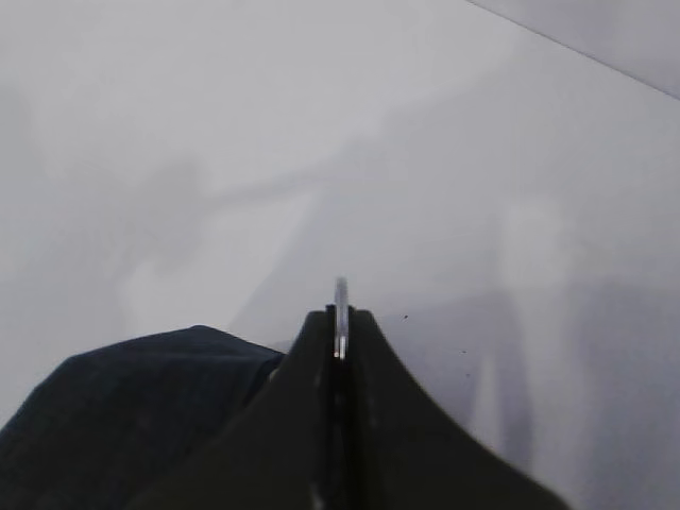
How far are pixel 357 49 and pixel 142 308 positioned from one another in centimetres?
23.2

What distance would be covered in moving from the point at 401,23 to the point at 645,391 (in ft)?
0.935

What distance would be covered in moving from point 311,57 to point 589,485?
1.041 feet

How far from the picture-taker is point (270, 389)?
0.275ft

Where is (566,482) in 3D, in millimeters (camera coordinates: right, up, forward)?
(112, -123, 262)

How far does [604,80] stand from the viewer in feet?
1.133

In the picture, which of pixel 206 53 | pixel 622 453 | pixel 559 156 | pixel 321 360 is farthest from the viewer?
pixel 206 53

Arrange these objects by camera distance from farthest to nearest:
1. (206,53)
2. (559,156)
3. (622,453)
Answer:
1. (206,53)
2. (559,156)
3. (622,453)

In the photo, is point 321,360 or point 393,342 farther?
point 393,342

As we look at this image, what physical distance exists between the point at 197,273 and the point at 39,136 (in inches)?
6.50

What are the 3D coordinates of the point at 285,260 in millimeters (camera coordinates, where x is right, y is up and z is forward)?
(-36, -16, 326)

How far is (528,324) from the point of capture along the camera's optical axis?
294 mm

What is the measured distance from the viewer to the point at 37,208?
345mm

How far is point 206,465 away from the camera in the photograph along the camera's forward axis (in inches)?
2.52

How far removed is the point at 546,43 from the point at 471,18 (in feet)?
0.181

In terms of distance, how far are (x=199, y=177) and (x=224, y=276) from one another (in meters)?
0.076

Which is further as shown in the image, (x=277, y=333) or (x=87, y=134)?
(x=87, y=134)

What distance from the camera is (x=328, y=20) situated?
0.395m

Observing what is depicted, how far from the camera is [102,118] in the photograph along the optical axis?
382mm

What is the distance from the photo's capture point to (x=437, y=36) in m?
0.375

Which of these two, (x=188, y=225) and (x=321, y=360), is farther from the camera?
(x=188, y=225)

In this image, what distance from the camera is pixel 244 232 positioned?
1.103 ft

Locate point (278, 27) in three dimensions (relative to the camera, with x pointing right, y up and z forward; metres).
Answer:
(-0.048, 0.158, 0.398)
